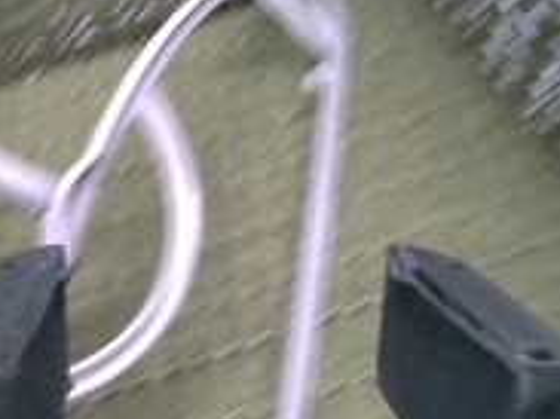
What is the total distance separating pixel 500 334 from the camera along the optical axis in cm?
8.1

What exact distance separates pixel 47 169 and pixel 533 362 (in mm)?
255

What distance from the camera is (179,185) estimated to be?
281 millimetres

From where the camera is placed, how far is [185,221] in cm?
27.3

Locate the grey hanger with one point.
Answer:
(185, 200)

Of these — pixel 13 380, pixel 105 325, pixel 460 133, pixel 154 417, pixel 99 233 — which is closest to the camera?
pixel 13 380

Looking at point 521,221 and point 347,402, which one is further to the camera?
point 521,221

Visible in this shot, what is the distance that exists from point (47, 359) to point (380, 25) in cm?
28.5

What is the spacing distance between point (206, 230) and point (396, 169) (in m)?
0.08

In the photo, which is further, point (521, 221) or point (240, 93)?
point (240, 93)

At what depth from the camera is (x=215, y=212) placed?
27.9 cm

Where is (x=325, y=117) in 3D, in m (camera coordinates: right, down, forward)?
(0.018, -0.040, 0.305)

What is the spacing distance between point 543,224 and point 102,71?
20.5cm

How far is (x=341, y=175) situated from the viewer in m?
0.29

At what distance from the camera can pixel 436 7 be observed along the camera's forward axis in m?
0.33

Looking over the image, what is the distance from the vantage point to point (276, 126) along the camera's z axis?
0.995 ft

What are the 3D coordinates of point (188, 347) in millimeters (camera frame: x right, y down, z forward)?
(-35, 52, 245)

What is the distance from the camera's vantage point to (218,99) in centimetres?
31.3
